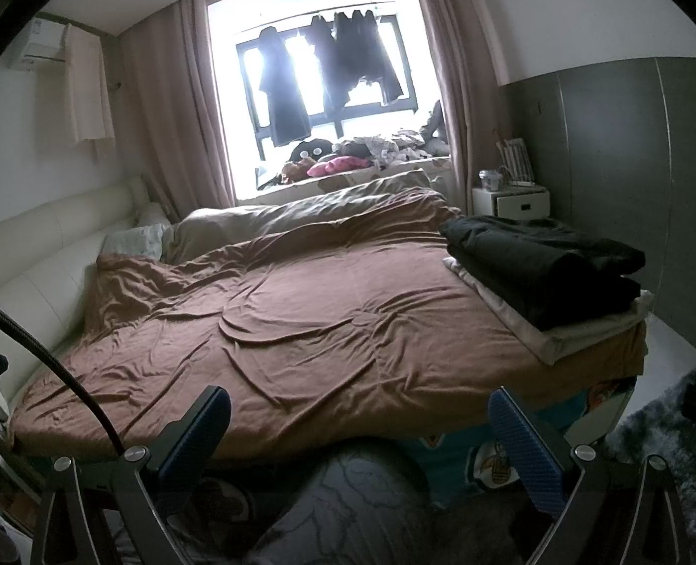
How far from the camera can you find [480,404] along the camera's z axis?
0.386 m

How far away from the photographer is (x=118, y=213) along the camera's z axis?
1464 mm

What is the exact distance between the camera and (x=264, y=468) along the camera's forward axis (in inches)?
15.06

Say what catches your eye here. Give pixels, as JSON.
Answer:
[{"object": "nightstand", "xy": [513, 202]}, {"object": "grey printed fabric", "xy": [342, 525]}, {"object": "bed", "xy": [312, 322]}]

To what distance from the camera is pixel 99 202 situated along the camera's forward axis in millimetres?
1311
